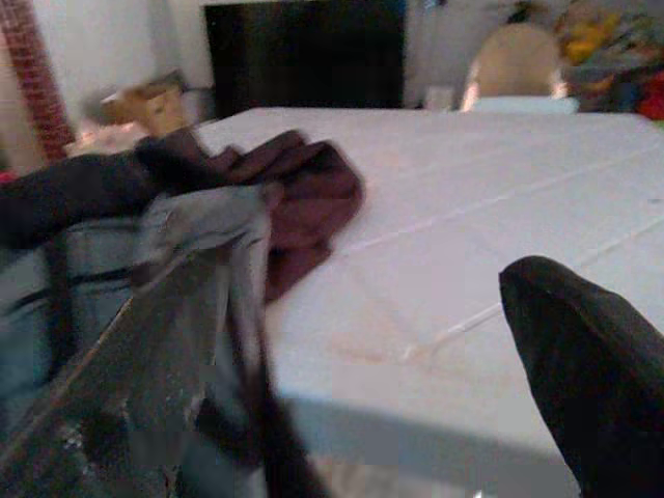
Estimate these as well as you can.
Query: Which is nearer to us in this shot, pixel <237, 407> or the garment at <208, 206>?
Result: pixel <237, 407>
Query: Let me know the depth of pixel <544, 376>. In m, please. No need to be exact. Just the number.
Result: 0.08
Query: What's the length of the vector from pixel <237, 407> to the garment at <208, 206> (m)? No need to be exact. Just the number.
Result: 0.13
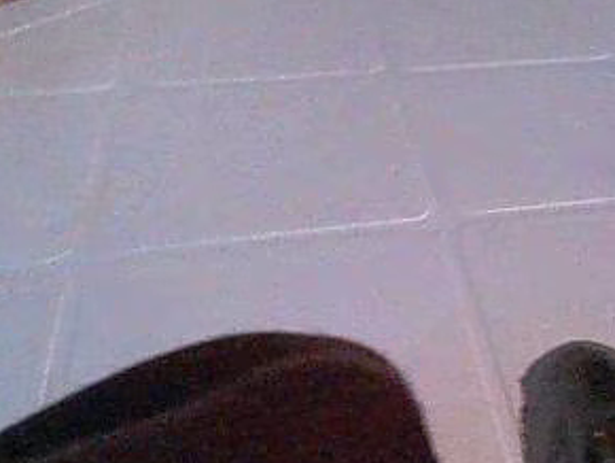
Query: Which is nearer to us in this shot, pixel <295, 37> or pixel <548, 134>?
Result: pixel <548, 134>
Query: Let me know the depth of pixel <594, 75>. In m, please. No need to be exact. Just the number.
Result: 0.35
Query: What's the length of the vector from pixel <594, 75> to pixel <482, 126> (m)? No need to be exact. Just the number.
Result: 0.07
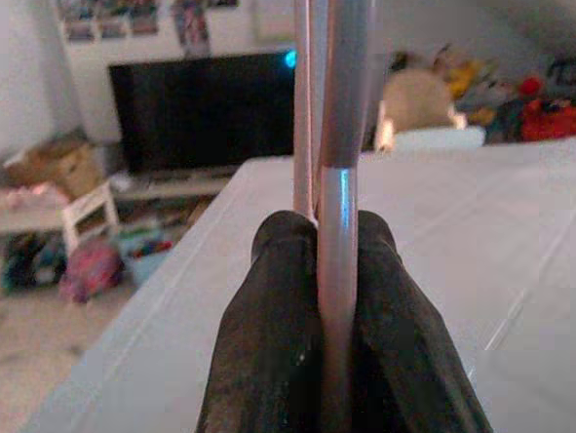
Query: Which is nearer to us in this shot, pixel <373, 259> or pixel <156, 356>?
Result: pixel <373, 259>
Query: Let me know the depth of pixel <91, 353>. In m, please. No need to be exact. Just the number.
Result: 0.27
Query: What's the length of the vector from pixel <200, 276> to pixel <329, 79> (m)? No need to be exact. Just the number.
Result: 0.32
